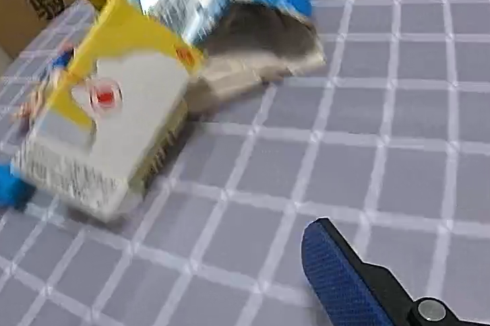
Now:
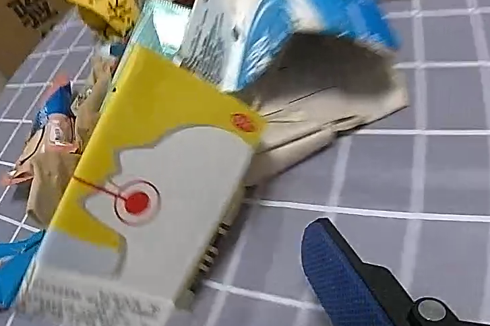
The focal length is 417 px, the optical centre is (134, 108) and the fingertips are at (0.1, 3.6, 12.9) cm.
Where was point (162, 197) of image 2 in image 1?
[123, 95]
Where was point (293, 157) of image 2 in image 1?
[227, 93]
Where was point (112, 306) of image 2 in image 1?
[82, 175]
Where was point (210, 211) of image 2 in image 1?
[157, 113]
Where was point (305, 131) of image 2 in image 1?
[239, 75]
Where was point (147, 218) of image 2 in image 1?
[112, 109]
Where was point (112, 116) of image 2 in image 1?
[94, 37]
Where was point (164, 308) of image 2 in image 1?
[120, 186]
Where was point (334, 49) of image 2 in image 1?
[270, 20]
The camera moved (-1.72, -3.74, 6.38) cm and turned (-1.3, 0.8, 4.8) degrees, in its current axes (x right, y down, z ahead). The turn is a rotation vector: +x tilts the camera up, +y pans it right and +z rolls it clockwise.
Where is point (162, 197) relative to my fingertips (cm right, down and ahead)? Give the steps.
Match in image 1: (123, 95)
Lens distortion: small
With the camera's turn undone = (123, 95) rotated by (1.3, -0.8, -4.8) degrees = (116, 87)
Shift in y = 87 − 197 = -110 px
Pixels from centre = 87 − 108 = -21 px
Depth = (focal length × move down − pixels from centre × move ahead) / shift = (417 × (-3.74) − (-21) × 6.38) / (-110) = (-1559.58 − (-133.98)) / (-110) = -1425.6 / (-110) = 13.0 cm
Right of the camera = (x − centre x) × depth / focal length = (162 − 134) × 13.0 / 417 = 0.9 cm
Down from the camera = (y − centre y) × depth / focal length = (197 − 108) × 13.0 / 417 = 2.8 cm
From the fingertips = (right, down, depth) − fingertips = (0.9, 2.8, 13.0) − (0.1, 3.6, 12.9) = (0.8, -0.8, 0.1) cm
Would the fingertips close on that exact spot? yes
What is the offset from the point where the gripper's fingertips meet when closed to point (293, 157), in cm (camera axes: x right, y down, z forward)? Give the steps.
Match in image 1: (227, 93)
Lens distortion: small
With the camera's turn undone = (227, 93) rotated by (1.3, -0.8, -4.8) degrees = (219, 76)
Shift in y = 76 − 157 = -81 px
Pixels from centre = 76 − 108 = -32 px
Depth = (focal length × move down − pixels from centre × move ahead) / shift = (417 × (-3.74) − (-32) × 6.38) / (-81) = (-1559.58 − (-204.16)) / (-81) = -1355.42 / (-81) = 16.7 cm
Right of the camera ≈ 6.8 cm
Down from the camera ≈ 2.1 cm
From the fingertips = (right, down, depth) − fingertips = (6.8, 2.1, 16.7) − (0.1, 3.6, 12.9) = (6.7, -1.5, 3.8) cm
Would the fingertips close on that exact spot? no
